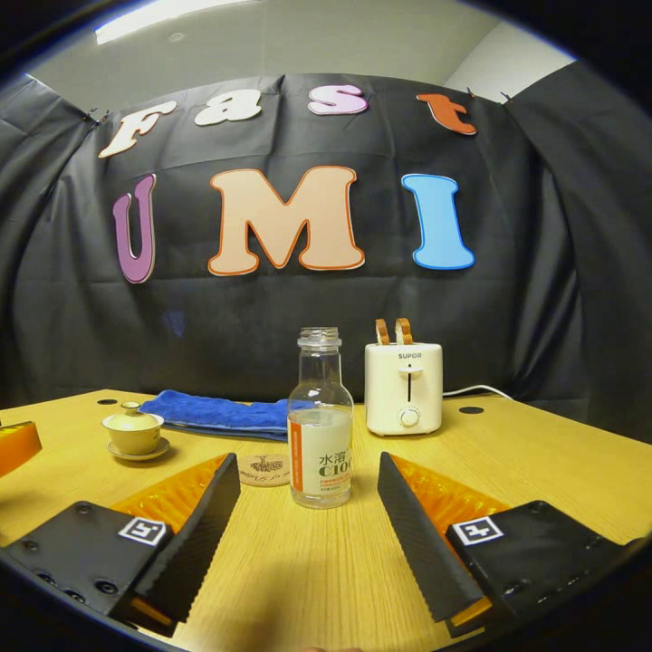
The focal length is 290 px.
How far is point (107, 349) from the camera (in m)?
0.69
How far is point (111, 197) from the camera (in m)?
0.65
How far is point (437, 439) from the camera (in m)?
0.43
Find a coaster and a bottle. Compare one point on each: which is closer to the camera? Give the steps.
Coaster: pixel (264, 472), depth: about 33.5 cm
Bottle: pixel (317, 401), depth: about 25.2 cm
Depths: 25.2 < 33.5
Closer to the camera: bottle
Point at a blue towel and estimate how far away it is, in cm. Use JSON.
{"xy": [192, 413], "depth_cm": 46.6}
